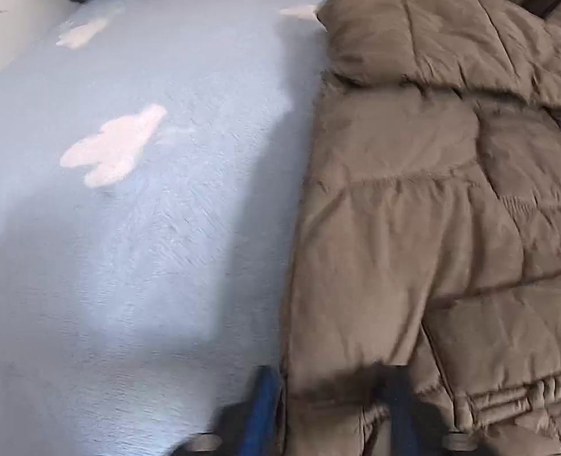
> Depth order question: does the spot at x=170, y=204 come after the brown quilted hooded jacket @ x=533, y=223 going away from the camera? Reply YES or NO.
YES
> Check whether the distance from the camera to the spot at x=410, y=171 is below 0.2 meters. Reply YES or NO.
YES
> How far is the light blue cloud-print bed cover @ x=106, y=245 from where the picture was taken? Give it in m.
Around 0.188 meters
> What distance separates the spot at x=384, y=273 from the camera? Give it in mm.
Around 128 millimeters
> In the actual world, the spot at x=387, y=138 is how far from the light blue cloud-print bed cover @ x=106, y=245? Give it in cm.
Around 16.4 centimeters
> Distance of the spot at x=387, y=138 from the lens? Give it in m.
Around 0.169 meters
